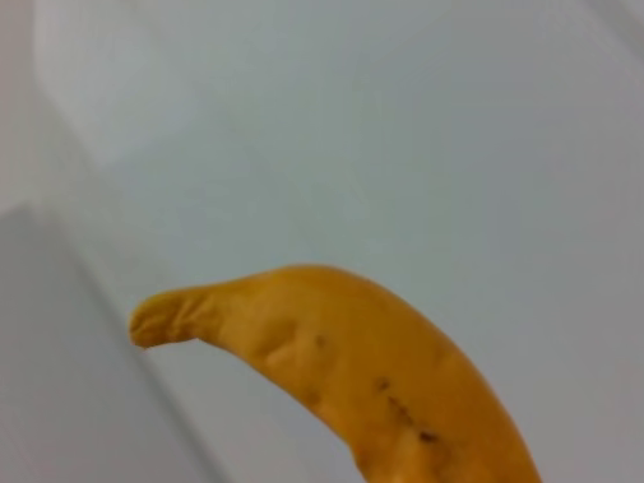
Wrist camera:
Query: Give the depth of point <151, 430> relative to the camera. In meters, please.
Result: 1.146m.
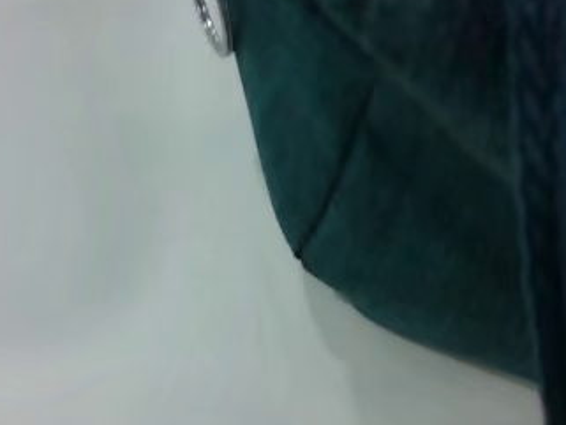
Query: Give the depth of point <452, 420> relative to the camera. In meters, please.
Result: 0.227m.
